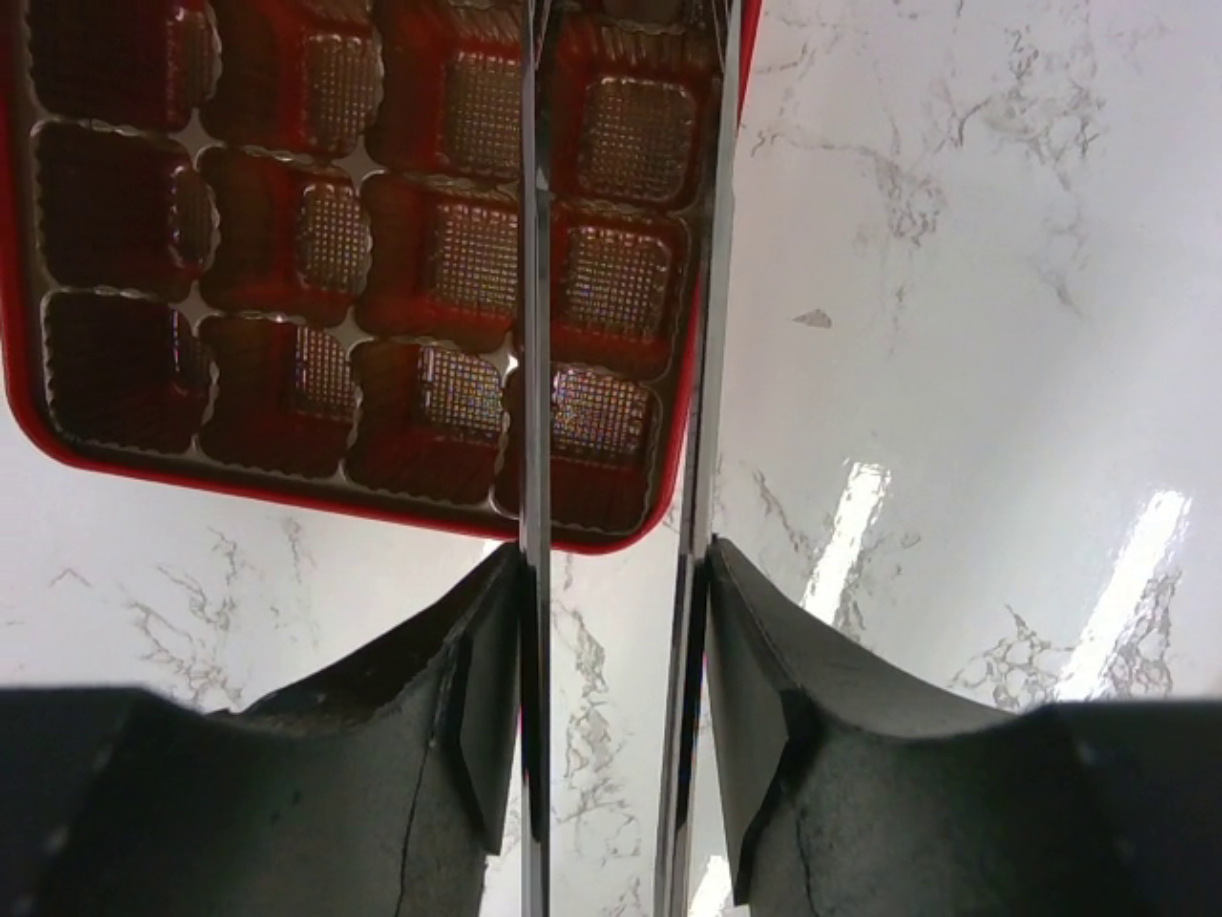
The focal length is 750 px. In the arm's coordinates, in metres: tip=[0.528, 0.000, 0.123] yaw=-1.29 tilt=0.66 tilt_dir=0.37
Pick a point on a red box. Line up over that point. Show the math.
Red box: pixel (115, 455)
Going straight down, the gripper lands at: (641, 446)
Error right in the picture ≈ -0.147 m
Error up in the picture ≈ 0.008 m
Picture right, in the arm's axes = (cos(yaw), sin(yaw)) = (cos(-1.29), sin(-1.29)) = (0.277, -0.961)
Picture up, in the arm's axes = (-sin(yaw), cos(yaw)) = (0.961, 0.277)
Move = error right · picture right + error up · picture up = -0.147 · (0.277, -0.961) + 0.008 · (0.961, 0.277) = (-0.033, 0.143) m
New position = tip + move = (0.528, 0.000) + (-0.033, 0.143) = (0.495, 0.143) m
Distance to move = √((-0.033)² + 0.143²) = 0.147 m
Lined up already (within 0.02 m)? 0.147 ≥ 0.02, so no
